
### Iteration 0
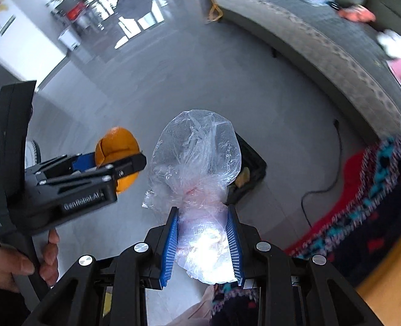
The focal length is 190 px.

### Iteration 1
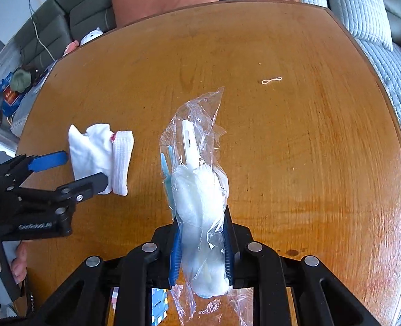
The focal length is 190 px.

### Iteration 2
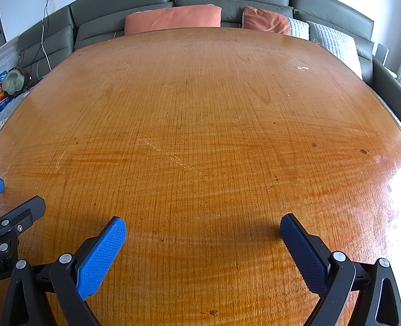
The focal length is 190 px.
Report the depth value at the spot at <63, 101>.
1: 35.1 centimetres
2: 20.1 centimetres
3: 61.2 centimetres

2

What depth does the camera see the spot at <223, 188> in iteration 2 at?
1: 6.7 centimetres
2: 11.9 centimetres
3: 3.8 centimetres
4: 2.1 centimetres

2

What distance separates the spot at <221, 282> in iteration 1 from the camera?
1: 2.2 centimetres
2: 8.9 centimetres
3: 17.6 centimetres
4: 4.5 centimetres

2

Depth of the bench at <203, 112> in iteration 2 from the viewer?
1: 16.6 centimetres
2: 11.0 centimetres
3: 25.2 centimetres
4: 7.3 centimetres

1

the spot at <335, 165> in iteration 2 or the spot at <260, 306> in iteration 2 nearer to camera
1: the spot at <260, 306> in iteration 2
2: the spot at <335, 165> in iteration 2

1

